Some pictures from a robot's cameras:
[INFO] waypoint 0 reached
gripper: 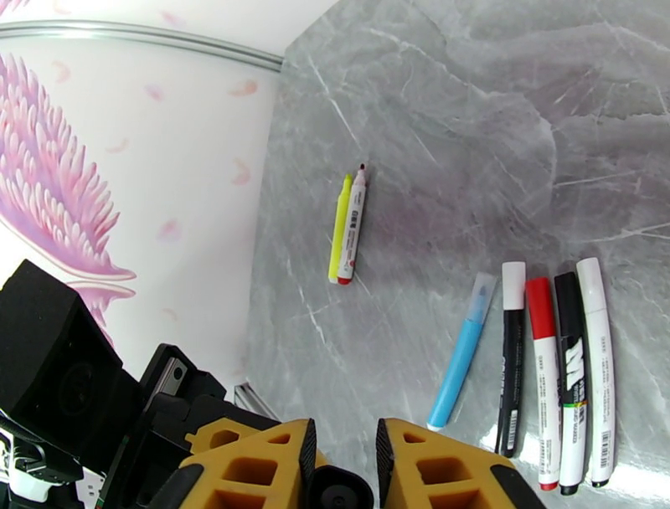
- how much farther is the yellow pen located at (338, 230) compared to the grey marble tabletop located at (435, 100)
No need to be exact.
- 10 cm
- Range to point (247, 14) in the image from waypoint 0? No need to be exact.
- 53 cm
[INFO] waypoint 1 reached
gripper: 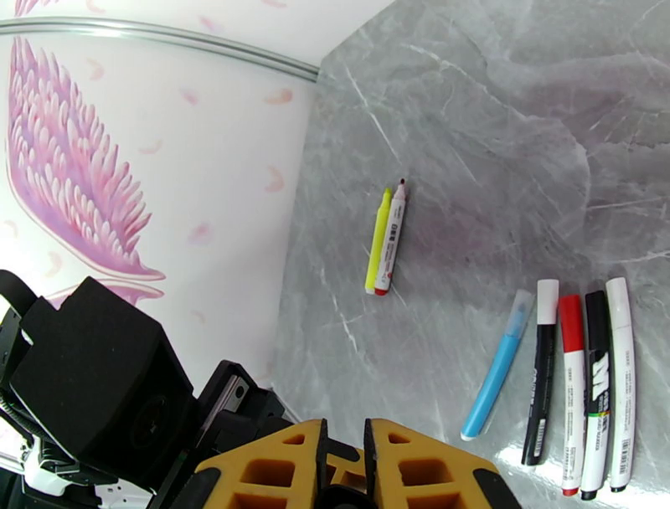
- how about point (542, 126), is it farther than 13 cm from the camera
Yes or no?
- Yes
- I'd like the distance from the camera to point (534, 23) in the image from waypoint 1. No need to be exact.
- 24 cm
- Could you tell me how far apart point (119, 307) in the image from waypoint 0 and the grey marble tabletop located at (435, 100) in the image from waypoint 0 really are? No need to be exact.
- 65 cm
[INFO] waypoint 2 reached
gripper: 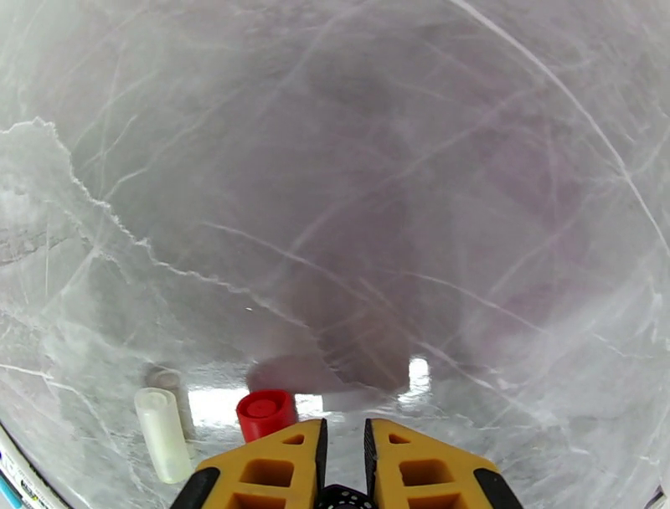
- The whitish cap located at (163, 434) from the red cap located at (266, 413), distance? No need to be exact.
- 4 cm
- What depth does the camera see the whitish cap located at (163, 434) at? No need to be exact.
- 9 cm
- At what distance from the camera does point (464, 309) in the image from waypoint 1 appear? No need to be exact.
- 30 cm
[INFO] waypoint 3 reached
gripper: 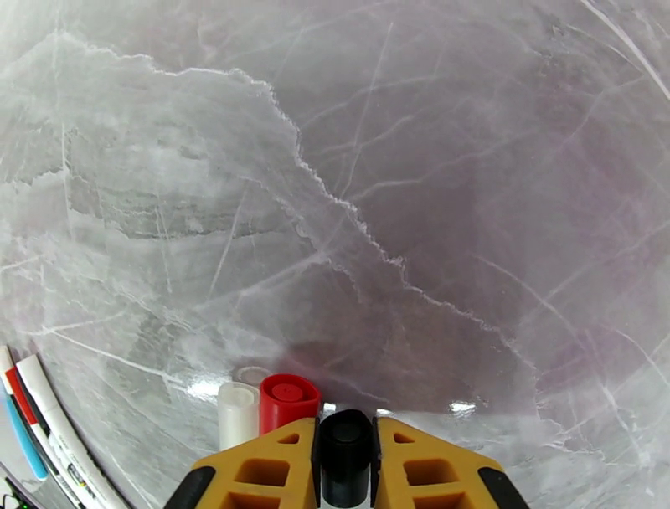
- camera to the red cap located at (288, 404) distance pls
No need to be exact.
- 9 cm
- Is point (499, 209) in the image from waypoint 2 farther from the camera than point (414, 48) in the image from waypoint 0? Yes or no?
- No
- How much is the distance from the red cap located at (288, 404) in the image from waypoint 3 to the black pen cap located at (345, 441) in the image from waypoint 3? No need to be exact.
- 2 cm
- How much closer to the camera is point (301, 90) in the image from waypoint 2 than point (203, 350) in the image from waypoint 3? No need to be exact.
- 2 cm
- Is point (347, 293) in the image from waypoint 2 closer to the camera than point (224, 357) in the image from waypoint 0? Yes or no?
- Yes
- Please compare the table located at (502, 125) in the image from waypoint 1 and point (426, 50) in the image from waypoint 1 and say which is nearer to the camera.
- The table located at (502, 125) in the image from waypoint 1
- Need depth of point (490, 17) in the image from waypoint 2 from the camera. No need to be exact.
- 8 cm
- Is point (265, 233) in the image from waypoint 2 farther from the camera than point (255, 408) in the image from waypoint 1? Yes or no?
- No
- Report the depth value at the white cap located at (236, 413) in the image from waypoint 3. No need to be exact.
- 10 cm
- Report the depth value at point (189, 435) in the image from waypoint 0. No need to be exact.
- 11 cm
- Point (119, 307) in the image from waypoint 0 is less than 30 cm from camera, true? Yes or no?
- No
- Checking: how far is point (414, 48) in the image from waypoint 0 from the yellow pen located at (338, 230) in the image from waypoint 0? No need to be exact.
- 22 cm
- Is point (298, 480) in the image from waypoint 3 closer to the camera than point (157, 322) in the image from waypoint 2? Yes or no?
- Yes
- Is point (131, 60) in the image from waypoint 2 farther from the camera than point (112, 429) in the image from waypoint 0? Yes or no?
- No
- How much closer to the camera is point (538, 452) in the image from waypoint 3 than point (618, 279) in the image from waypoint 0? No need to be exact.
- 6 cm
